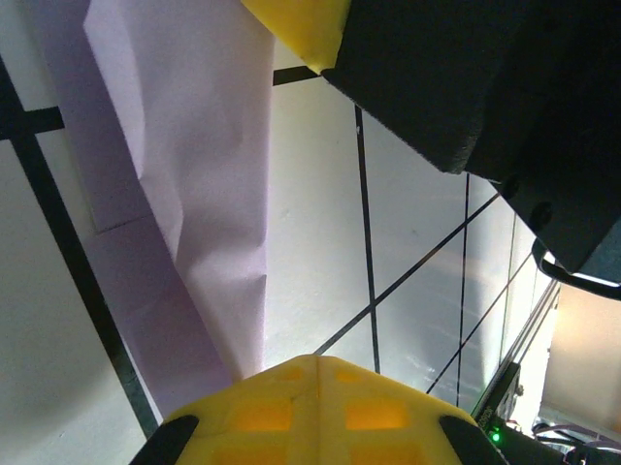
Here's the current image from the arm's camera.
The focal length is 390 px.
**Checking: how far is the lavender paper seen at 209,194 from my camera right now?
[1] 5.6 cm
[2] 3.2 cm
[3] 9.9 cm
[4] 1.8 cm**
3

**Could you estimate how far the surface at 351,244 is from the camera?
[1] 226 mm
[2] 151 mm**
2

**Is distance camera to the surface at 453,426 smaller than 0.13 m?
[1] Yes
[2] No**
1

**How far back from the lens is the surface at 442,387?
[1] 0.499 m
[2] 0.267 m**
2

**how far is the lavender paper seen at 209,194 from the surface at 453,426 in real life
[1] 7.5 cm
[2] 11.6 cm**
1

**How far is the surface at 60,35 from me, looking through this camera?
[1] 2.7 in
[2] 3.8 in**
1

